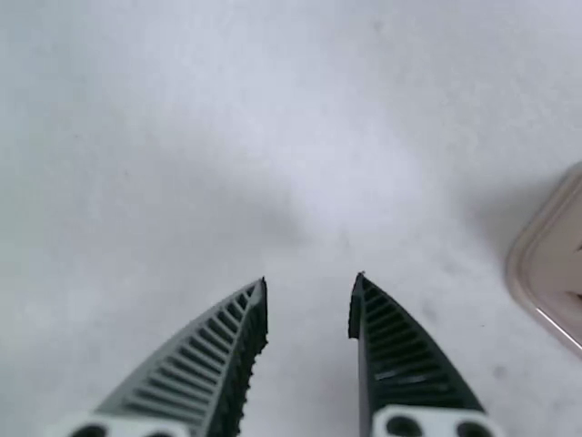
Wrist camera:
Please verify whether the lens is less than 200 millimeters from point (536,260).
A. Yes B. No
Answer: A
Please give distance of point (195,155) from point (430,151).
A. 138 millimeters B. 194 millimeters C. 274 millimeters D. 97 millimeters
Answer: D
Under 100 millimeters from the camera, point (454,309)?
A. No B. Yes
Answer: A
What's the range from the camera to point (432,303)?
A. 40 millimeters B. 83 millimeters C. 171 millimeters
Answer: C
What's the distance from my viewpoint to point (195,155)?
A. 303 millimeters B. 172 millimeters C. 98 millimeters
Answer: B
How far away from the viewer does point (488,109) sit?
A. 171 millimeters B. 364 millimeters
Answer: A
